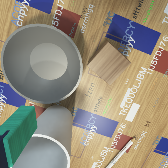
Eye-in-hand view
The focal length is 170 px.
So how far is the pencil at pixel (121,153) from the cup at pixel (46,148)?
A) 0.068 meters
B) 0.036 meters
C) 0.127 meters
C
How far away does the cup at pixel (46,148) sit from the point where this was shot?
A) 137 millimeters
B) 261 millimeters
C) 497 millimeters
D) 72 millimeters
B
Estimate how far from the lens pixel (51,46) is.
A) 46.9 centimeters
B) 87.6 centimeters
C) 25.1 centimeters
C
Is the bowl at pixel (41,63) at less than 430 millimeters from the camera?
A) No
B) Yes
B
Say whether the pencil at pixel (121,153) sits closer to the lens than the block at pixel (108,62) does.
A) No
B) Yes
A
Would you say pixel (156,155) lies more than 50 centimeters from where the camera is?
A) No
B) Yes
A
